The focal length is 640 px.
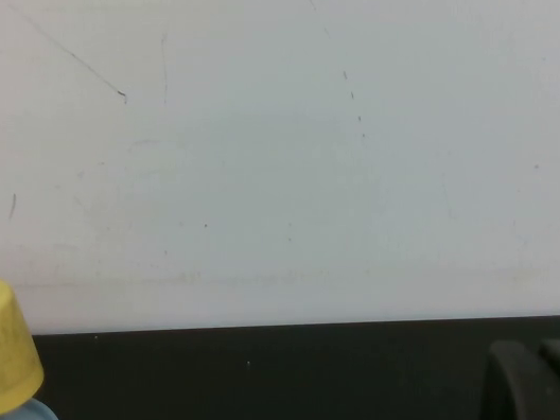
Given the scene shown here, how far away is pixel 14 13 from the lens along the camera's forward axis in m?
0.444

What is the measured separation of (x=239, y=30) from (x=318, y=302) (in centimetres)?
25.8

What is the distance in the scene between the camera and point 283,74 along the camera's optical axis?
0.479 meters

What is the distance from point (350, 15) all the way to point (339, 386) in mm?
291

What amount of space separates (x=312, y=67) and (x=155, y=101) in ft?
0.396

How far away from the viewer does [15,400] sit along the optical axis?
0.399 meters

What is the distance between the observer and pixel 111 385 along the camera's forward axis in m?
0.515

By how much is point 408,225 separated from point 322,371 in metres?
0.144

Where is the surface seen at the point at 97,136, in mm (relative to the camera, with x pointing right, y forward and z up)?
(-141, 493, 57)

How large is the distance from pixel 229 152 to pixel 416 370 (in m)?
0.243

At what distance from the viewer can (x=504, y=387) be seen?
0.330 ft

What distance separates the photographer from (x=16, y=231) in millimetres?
529

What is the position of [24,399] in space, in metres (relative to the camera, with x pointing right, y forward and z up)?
(-0.160, 0.404, -0.119)

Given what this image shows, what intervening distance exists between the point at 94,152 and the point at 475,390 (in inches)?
14.22

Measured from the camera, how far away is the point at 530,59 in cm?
48.8

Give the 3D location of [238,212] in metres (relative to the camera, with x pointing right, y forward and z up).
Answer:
(-0.035, 0.535, -0.002)

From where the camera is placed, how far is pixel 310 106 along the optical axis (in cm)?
49.2

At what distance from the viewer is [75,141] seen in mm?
494
